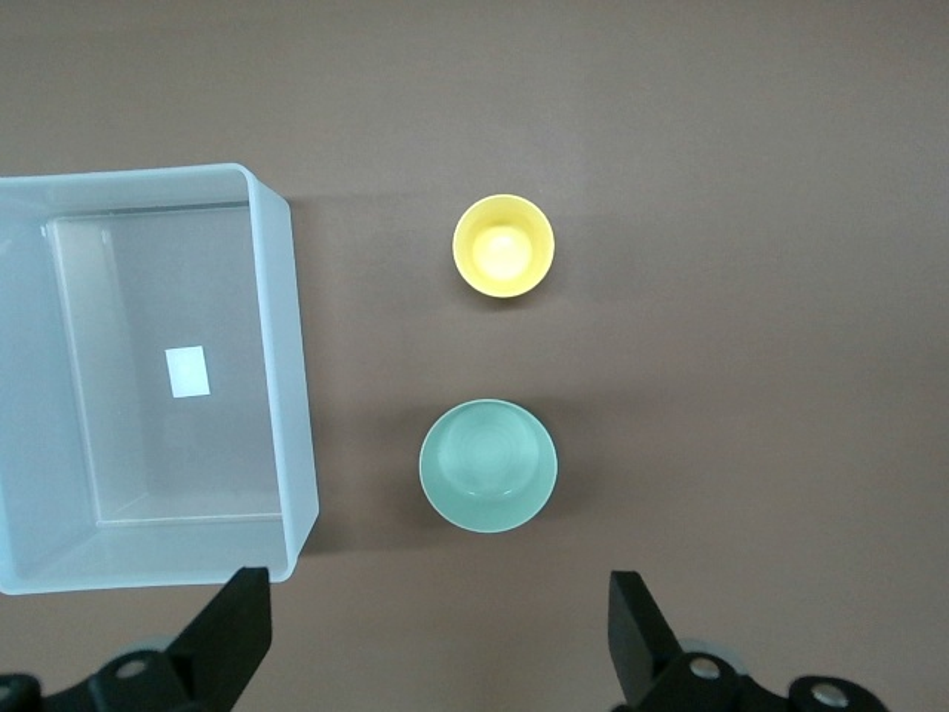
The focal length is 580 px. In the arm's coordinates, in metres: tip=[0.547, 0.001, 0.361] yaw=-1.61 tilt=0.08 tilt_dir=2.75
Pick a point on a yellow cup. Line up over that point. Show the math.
Yellow cup: pixel (501, 245)
Going straight down, the gripper lands at: (479, 363)
Error right in the picture ≈ 0.022 m
Error up in the picture ≈ 0.107 m
Picture right, in the arm's axes = (cos(yaw), sin(yaw)) = (cos(-1.61), sin(-1.61)) = (-0.039, -0.999)
Picture up, in the arm's axes = (-sin(yaw), cos(yaw)) = (0.999, -0.039)
Move = error right * picture right + error up * picture up = 0.022 * (-0.039, -0.999) + 0.107 * (0.999, -0.039) = (0.106, -0.026) m
New position = tip + move = (0.547, 0.001) + (0.106, -0.026) = (0.653, -0.025) m
Length of the move = sqrt(0.106^2 + (-0.026)^2) = 0.109 m
Lined up before the move (within 0.02 m)? 0.109 >= 0.02, so no
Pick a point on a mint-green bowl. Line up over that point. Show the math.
Mint-green bowl: pixel (490, 456)
Going straight down, the gripper lands at: (479, 363)
Error right in the picture ≈ 0.007 m
Error up in the picture ≈ -0.089 m
Picture right, in the arm's axes = (cos(yaw), sin(yaw)) = (cos(-1.61), sin(-1.61)) = (-0.039, -0.999)
Picture up, in the arm's axes = (-sin(yaw), cos(yaw)) = (0.999, -0.039)
Move = error right * picture right + error up * picture up = 0.007 * (-0.039, -0.999) + (-0.089) * (0.999, -0.039) = (-0.089, -0.004) m
New position = tip + move = (0.547, 0.001) + (-0.089, -0.004) = (0.458, -0.003) m
Length of the move = sqrt((-0.089)^2 + (-0.004)^2) = 0.089 m
Lined up before the move (within 0.02 m)? 0.089 >= 0.02, so no
